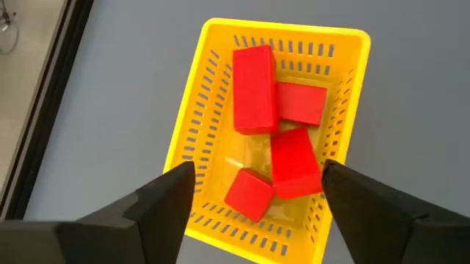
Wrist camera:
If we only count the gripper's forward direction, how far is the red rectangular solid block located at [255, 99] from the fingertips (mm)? The red rectangular solid block located at [255, 99]: 72 millimetres.
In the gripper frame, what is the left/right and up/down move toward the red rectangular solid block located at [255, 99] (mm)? To line the gripper up with the red rectangular solid block located at [255, 99] in its own frame, it should move 3 millimetres right and 20 millimetres up.
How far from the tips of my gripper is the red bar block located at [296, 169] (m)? That's about 0.066 metres.
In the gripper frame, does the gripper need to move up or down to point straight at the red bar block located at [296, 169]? In the end effector's frame, pointing straight at the red bar block located at [296, 169] requires the gripper to move down.
